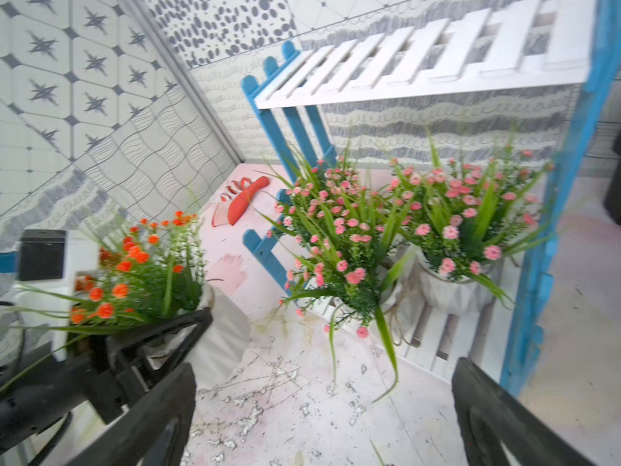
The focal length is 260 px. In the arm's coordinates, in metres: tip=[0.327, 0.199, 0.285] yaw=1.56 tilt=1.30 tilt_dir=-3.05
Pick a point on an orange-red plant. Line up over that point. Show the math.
Orange-red plant: at (138, 276)
Spot straight below the gripper: below the picture
Error right in the picture ≈ -0.169 m
Error up in the picture ≈ 0.096 m
Picture right, in the arm's axes = (cos(yaw), sin(yaw)) = (cos(1.56), sin(1.56)) = (0.011, 1.000)
Picture up, in the arm's axes = (-sin(yaw), cos(yaw)) = (-1.000, 0.011)
Move = error right × picture right + error up × picture up = -0.169 × (0.011, 1.000) + 0.096 × (-1.000, 0.011) = (-0.098, -0.168) m
Target = tip + move = (0.327, 0.199) + (-0.098, -0.168) = (0.229, 0.031) m
Distance to move = √((-0.098)² + (-0.168)²) = 0.194 m
Lined up already (within 0.02 m)? 0.194 ≥ 0.02, so no
